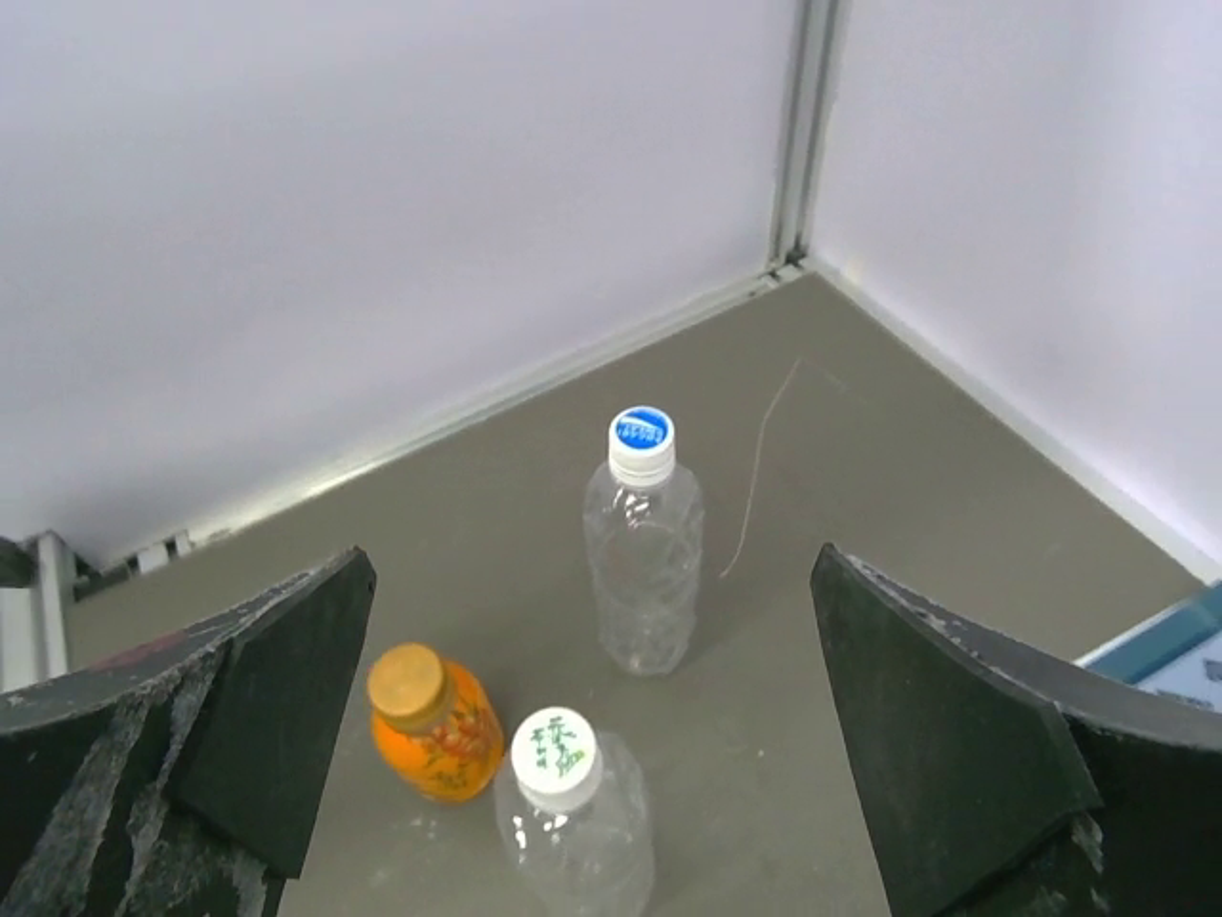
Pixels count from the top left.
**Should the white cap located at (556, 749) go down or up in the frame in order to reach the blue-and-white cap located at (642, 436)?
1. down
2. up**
2

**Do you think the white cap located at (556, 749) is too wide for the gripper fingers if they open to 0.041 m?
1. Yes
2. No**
2

